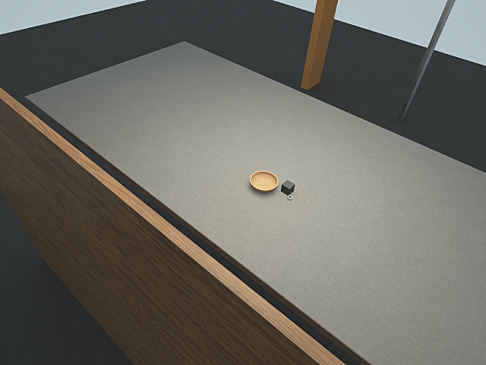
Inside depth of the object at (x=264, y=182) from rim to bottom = 2.0cm
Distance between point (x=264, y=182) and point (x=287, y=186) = 8.5cm
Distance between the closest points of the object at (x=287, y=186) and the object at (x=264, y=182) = 1.3cm
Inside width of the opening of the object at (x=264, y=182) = 8.7cm
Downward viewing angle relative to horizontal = 43°
